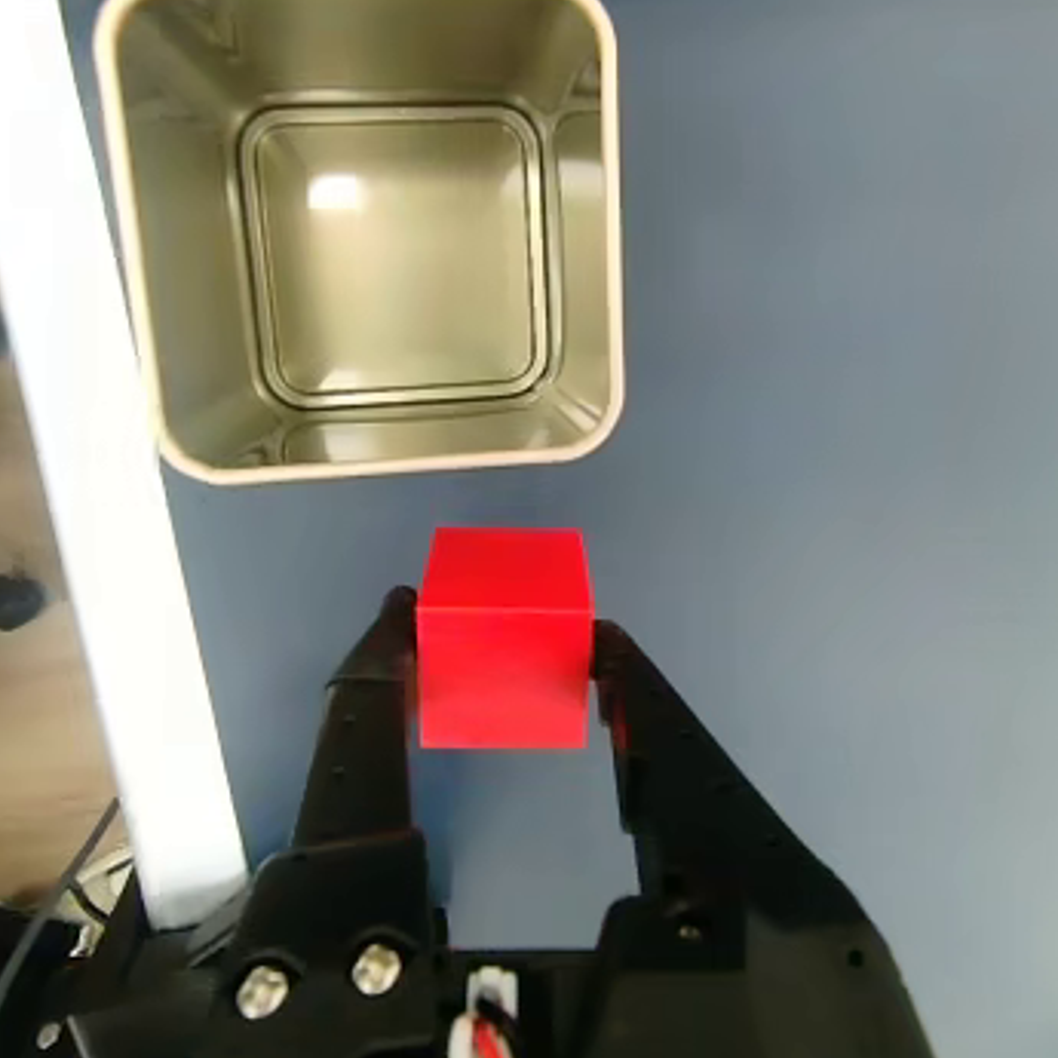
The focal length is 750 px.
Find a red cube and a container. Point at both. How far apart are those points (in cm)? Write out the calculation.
Red cube: pixel (473, 636), depth ≈ 13.8 cm
Container: pixel (363, 161), depth ≈ 19.0 cm
Offset across the image ≈ 11.2 cm
Depth offset = 19.0 - 13.8 = 5.2 cm
Straight-line distance = √(offset across the image² + depth offset²) = √(11.2² + 5.2²) = 12.3 cm
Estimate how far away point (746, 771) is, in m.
0.25
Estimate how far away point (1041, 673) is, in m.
0.26
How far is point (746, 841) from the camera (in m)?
0.09
